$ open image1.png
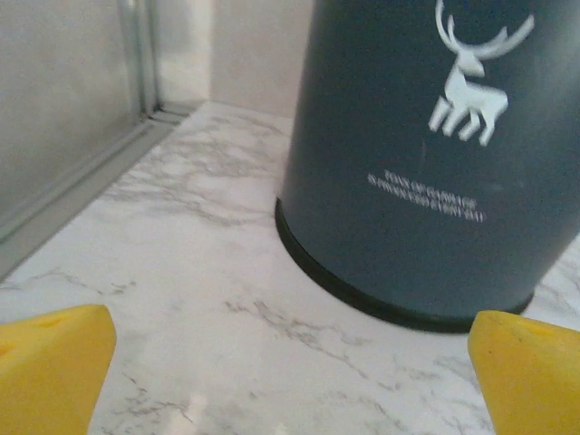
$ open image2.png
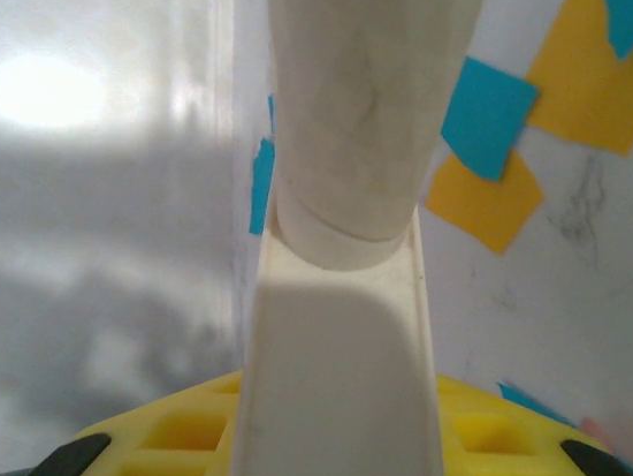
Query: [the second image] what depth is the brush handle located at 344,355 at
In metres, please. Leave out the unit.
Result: 0.071
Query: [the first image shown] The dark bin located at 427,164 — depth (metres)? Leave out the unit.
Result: 0.179
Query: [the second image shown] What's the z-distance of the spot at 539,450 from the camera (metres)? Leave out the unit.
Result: 0.067
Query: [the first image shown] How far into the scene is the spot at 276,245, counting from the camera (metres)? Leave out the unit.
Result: 0.288
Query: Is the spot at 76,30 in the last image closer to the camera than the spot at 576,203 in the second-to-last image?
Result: No.
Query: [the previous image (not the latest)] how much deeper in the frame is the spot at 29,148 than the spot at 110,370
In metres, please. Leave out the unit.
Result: 0.142
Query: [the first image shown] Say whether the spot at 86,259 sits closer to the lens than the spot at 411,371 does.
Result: No.
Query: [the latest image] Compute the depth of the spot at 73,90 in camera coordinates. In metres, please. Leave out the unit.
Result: 0.466
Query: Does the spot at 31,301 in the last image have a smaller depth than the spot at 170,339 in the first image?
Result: No.
